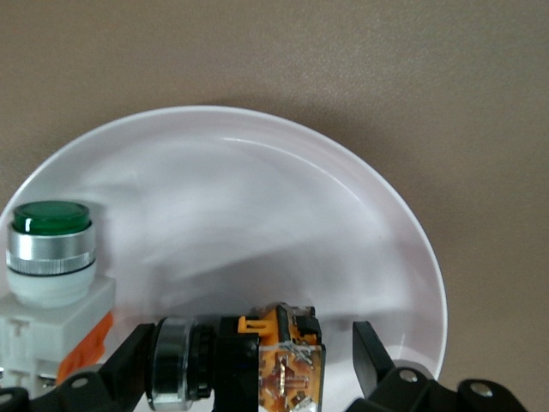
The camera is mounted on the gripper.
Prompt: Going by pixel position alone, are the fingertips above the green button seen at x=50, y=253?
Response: no

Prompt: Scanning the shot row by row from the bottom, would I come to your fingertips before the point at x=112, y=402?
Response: no

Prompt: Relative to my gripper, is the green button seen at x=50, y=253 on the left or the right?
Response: left

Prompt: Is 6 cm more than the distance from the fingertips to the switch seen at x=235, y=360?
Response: yes

